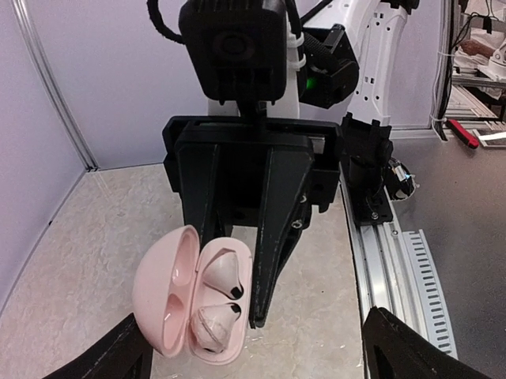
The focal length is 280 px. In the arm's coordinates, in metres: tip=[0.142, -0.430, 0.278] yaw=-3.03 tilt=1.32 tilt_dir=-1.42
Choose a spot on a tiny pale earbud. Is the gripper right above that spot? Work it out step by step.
Tiny pale earbud: at (220, 276)
Where the gripper would land: (257, 327)
Offset right in the image ≈ -0.010 m
Offset up in the image ≈ 0.013 m
Image right, in the arm's axes = (cos(yaw), sin(yaw)) = (cos(-3.03), sin(-3.03)) = (-0.994, -0.111)
Image up, in the arm's axes = (-sin(yaw), cos(yaw)) = (0.111, -0.994)
Move = offset right × image right + offset up × image up = -0.010 × (-0.994, -0.111) + 0.013 × (0.111, -0.994) = (0.011, -0.012) m
Goal = tip + move = (0.142, -0.430) + (0.011, -0.012) = (0.153, -0.442) m
Distance to move = √(0.011² + (-0.012)²) = 0.016 m
Lined up (within 0.02 m)? 0.016 < 0.02, so yes
